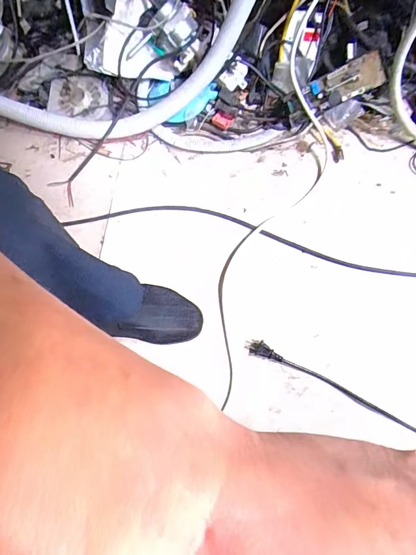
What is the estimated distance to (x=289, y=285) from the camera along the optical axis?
717mm

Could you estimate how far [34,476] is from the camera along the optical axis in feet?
0.25

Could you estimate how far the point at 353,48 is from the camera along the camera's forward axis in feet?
2.17

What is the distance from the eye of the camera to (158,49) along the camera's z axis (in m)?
0.70

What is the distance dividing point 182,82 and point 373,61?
0.34 m

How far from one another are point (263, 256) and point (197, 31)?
436 millimetres

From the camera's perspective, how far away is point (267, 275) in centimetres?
71.7

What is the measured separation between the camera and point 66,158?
0.73 meters

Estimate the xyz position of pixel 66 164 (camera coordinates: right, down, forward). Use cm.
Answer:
(-28.3, -22.4, 73.3)

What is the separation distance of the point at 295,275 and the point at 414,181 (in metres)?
0.30

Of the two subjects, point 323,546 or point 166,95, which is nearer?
point 323,546

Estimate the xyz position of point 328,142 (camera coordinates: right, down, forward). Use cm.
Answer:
(24.4, -27.4, 74.5)

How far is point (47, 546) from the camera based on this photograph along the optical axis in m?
0.07

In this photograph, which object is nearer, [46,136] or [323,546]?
[323,546]

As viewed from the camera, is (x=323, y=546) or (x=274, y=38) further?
(x=274, y=38)

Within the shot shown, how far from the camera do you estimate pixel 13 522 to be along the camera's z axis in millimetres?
72

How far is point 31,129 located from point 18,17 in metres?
0.20

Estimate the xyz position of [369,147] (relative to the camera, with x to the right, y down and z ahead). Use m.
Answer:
(0.326, -0.262, 0.742)

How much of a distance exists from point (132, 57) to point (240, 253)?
1.415ft

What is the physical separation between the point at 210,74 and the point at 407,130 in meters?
0.40

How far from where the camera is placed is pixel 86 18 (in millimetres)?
685
